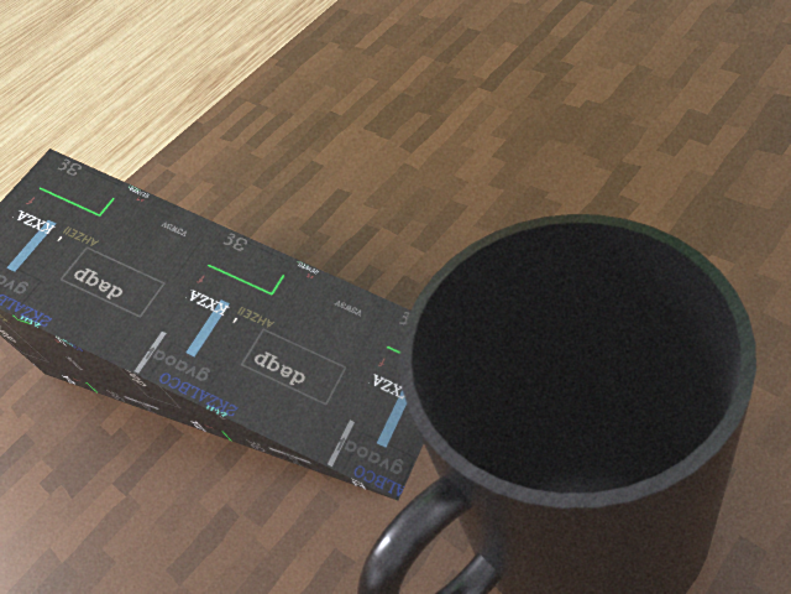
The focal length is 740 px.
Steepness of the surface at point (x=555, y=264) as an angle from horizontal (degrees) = 90
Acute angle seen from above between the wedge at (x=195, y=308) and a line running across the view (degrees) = 25
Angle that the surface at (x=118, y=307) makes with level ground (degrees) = 22
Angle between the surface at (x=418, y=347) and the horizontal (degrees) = 89
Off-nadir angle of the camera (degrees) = 40
